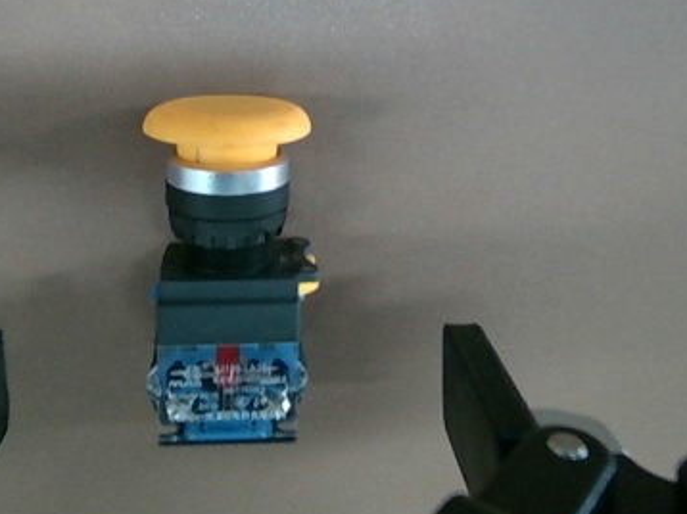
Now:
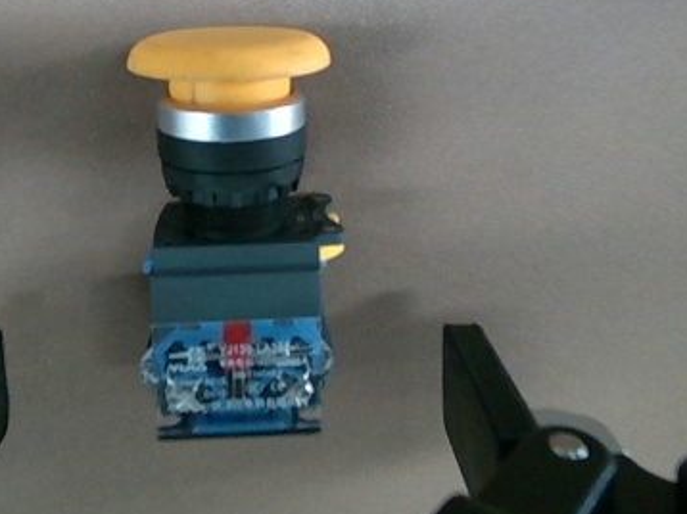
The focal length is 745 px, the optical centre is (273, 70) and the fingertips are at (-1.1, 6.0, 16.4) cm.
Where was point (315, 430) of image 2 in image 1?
[292, 439]
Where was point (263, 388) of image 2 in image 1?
[249, 402]
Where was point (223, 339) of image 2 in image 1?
[216, 359]
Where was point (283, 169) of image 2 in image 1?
[269, 218]
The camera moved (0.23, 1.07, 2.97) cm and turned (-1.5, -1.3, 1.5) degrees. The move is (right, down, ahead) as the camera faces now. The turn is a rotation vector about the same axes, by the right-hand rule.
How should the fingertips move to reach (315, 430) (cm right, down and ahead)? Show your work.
In image 1: (292, 439)
Lens distortion: small
Corrected for the turn = (292, 439) rotated by (1.5, 1.3, -1.5) degrees = (318, 415)
Parallax in y = 415 - 430 = -15 px
Pixels from centre = 415 - 70 = 345 px
Depth = (focal length * move down - pixels from centre * move ahead) / parallax = (745 * 1.07 - 345 * 2.97) / (-15) = (797.15 - 1024.65) / (-15) = -227.5 / (-15) = 15.2 cm
Right of the camera = (x - centre x) * depth / focal length = (315 - 273) * 15.2 / 745 = 0.9 cm
Down from the camera = (y - centre y) * depth / focal length = (430 - 70) * 15.2 / 745 = 7.3 cm
Offset = (right, down, depth) - fingertips = (0.9, 7.3, 15.2) - (-1.1, 6.0, 16.4) = (2.0, 1.3, -1.2) cm
Between the fingers? maybe
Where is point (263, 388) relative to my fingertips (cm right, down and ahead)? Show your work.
In image 1: (249, 402)
Lens distortion: small
Corrected for the turn = (249, 402) rotated by (1.5, 1.3, -1.5) degrees = (274, 379)
Parallax in x = 274 - 263 = 11 px
Pixels from centre = 274 - 273 = 1 px
Depth = (focal length * move right - pixels from centre * move ahead) / parallax = (745 * 0.23 - 1 * 2.97) / 11 = (171.35 - 2.97) / 11 = 168.38 / 11 = 15.3 cm
Right of the camera = (x - centre x) * depth / focal length = (263 - 273) * 15.3 / 745 = -0.2 cm
Down from the camera = (y - centre y) * depth / focal length = (388 - 70) * 15.3 / 745 = 6.5 cm
Offset = (right, down, depth) - fingertips = (-0.2, 6.5, 15.3) - (-1.1, 6.0, 16.4) = (0.9, 0.5, -1.1) cm
Between the fingers? yes
